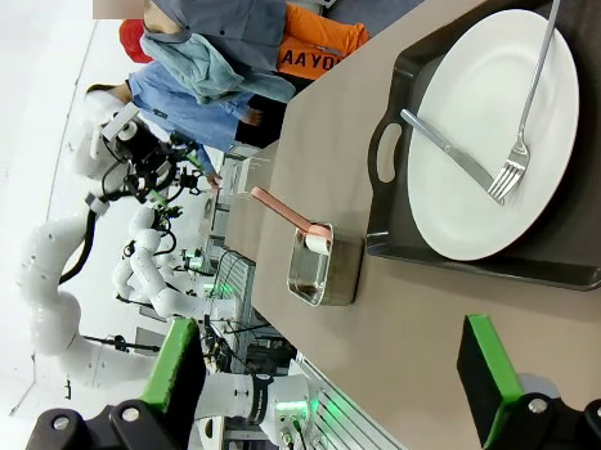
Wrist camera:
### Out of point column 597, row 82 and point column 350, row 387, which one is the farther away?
The more distant is point column 350, row 387.

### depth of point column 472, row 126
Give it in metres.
Close to 0.46 metres.

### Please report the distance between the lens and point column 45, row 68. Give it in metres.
Looks like 4.05 metres.

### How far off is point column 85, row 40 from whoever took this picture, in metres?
Its depth is about 4.14 metres.

